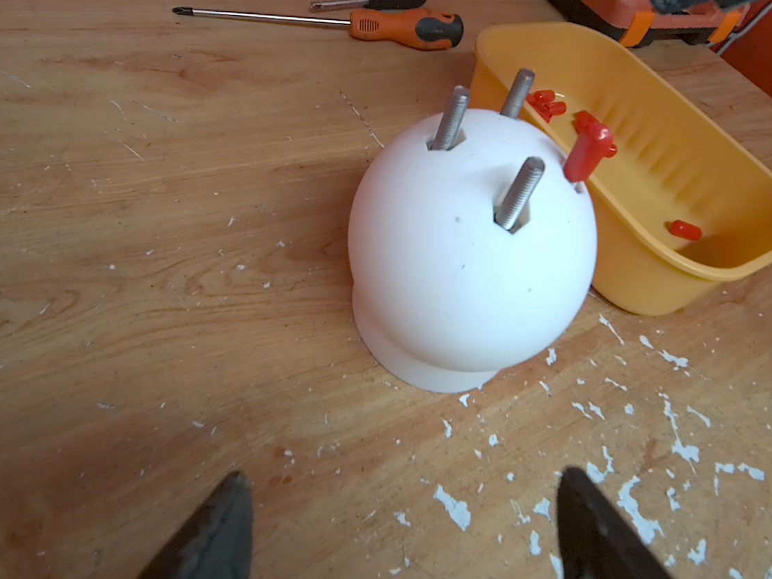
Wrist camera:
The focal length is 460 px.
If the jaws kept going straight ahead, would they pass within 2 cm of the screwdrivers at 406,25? no
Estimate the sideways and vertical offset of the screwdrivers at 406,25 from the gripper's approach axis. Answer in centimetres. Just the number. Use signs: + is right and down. [0.5, -5.1]
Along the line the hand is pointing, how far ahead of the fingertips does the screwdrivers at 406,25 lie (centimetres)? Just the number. 40.1
